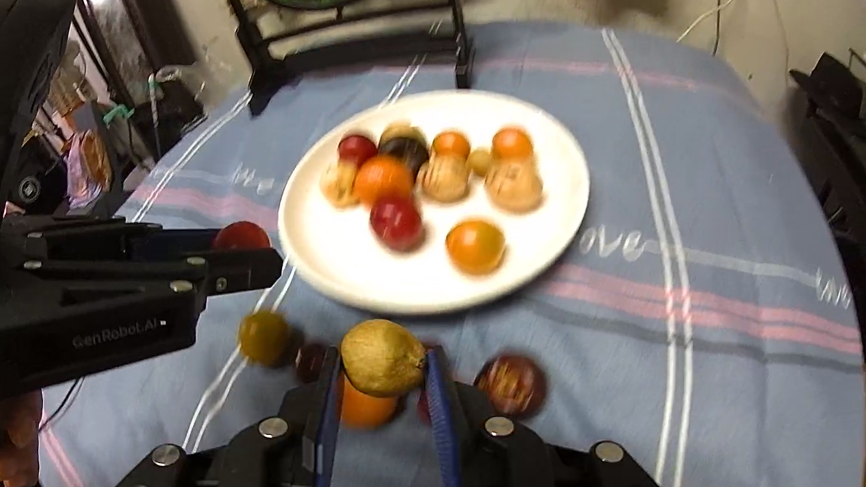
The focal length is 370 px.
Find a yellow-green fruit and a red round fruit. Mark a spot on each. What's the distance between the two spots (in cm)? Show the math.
Yellow-green fruit: at (384, 361), depth ≈ 10.7 cm
Red round fruit: at (393, 218), depth ≈ 25.5 cm
Difference across the image ≈ 6.1 cm
Depth difference = 25.5 − 10.7 = 14.8 cm
Distance = √(difference across the image² + depth difference²) = √(6.1² + 14.8²) = 16.0 cm
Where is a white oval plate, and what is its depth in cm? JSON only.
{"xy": [331, 244], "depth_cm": 29.8}
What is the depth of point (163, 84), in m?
1.262
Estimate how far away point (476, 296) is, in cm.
20.8
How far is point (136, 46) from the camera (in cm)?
113.6
